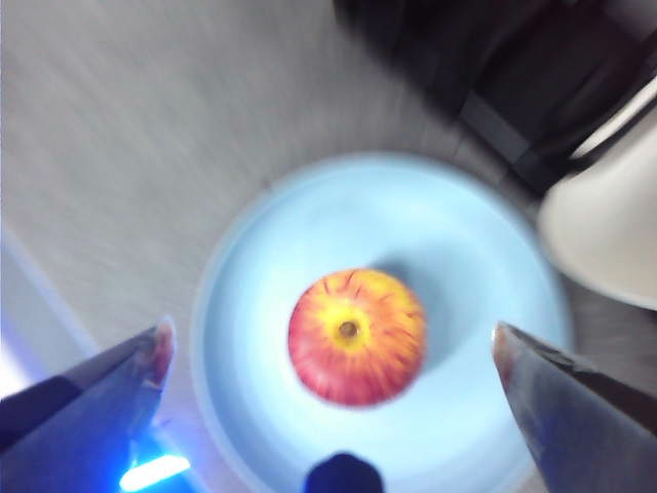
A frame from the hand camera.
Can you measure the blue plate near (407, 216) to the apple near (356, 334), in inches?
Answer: 3.6
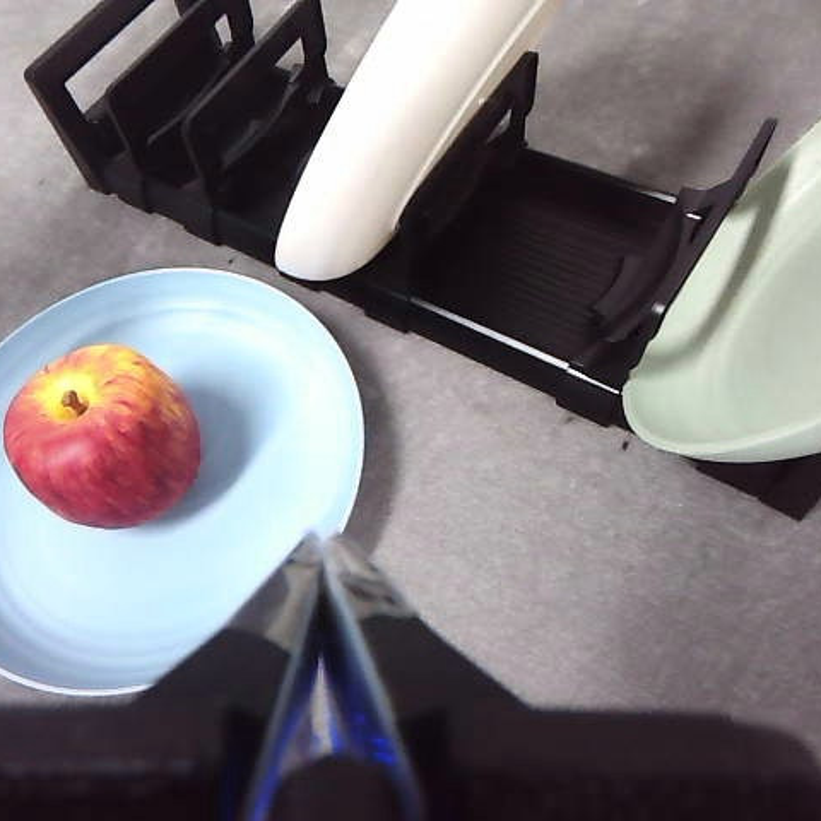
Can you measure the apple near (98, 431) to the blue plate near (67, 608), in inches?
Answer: 3.5
